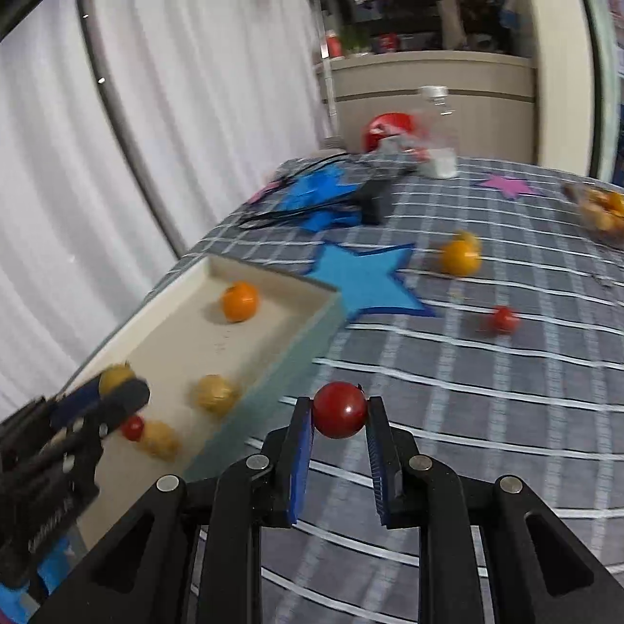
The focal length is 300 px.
Would shifting the orange fruit seen at (239, 298) a little to the right in the picture bring it closer to the plastic bottle seen at (434, 123) there?
yes
If the image were rotated by two quarter turns, would the plastic bottle seen at (434, 123) sit on the right or left?
left
If the tomato seen at (338, 403) is tapped gently on its left side as the camera sees it, so it shifts a bit, are the orange fruit seen at (239, 298) and the tomato seen at (338, 403) further apart or closer together afterwards?
further apart
To centre the shallow cream rectangular tray seen at (177, 340) by extending the frame, which side should I extend, left or right?
left
To centre the shallow cream rectangular tray seen at (177, 340) in the photo, should the shallow cream rectangular tray seen at (177, 340) be slid left or right, as seen from the camera?
right
Would a line sliding down from the top of the photo reach the tomato seen at (338, 403) before the orange fruit seen at (239, 298)?
no
